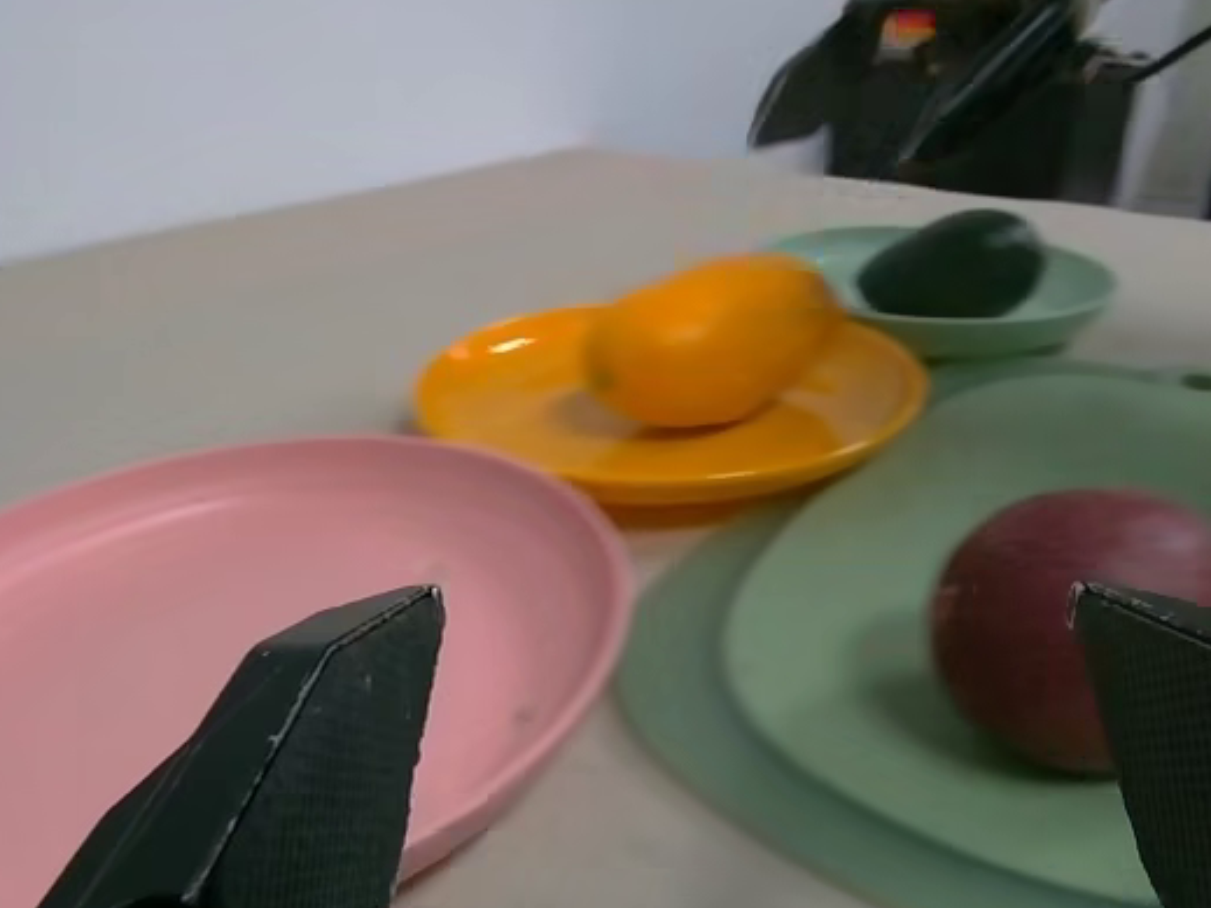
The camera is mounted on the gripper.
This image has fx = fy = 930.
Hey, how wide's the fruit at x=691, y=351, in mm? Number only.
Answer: 59
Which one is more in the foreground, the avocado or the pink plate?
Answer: pink plate
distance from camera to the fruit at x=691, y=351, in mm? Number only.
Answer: 320
